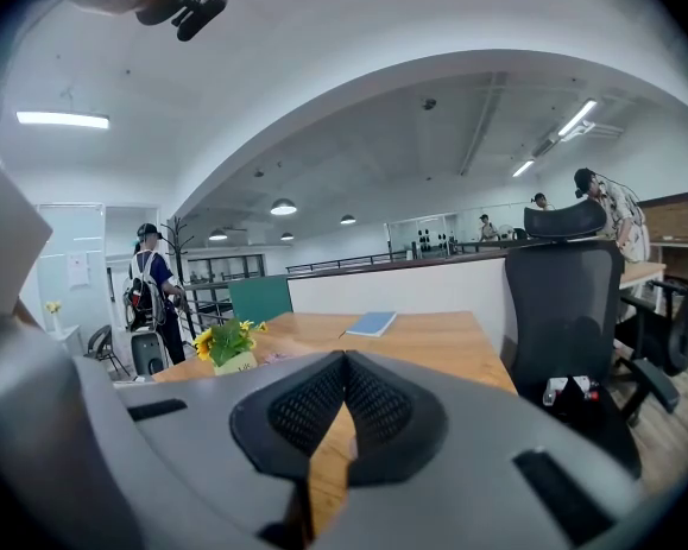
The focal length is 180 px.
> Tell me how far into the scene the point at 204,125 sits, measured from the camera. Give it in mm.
Roughly 1512 mm.
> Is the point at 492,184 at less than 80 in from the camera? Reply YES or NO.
NO
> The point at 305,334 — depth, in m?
Maybe 0.733 m.
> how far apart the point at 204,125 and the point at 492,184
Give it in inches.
My estimate is 252.3 in.
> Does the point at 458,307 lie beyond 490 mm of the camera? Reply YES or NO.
YES
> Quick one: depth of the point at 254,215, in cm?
The point at 254,215 sits about 500.4 cm away.
